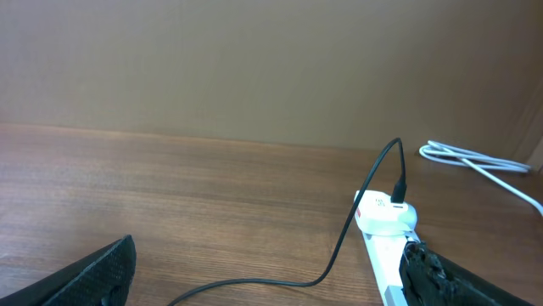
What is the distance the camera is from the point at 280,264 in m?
0.323

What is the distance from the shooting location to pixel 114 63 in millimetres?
589

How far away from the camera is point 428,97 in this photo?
1.916 ft

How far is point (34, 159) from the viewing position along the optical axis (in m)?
0.514

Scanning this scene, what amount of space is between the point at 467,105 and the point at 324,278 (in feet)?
1.701

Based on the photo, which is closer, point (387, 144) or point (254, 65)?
point (254, 65)

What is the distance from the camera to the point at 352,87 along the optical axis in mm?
583

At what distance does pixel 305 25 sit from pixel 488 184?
47.0 centimetres

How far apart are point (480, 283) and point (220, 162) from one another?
501 mm

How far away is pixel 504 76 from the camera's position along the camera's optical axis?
0.556 meters

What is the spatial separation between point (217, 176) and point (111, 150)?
9.69 inches

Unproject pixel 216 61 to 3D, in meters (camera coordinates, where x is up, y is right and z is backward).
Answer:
(0.189, -0.109, -0.575)

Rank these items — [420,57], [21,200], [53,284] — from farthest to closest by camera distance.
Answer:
[420,57] → [21,200] → [53,284]

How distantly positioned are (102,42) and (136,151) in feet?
0.790

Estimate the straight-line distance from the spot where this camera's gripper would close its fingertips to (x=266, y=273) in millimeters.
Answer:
239

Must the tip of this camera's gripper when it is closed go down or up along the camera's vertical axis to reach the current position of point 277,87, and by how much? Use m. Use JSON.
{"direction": "up", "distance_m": 0.174}

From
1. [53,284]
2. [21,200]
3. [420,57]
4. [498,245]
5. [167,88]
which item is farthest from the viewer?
[167,88]

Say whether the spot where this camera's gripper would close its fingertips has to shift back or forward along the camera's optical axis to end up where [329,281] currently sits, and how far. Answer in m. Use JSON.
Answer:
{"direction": "forward", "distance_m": 0.210}

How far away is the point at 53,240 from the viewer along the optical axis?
33.5 cm

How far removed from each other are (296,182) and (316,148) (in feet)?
0.530

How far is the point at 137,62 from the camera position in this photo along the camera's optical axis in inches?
23.02

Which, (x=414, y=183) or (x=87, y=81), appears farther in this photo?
(x=87, y=81)

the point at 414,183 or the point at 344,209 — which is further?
the point at 414,183

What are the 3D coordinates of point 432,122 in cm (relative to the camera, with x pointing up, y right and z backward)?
(6.5, 36.3, -60.8)

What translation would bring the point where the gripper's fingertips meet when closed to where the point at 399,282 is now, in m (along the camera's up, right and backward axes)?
(-0.098, 0.133, -0.184)

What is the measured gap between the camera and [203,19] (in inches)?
21.30

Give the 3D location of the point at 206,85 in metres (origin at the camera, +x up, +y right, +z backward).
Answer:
(0.145, -0.135, -0.599)
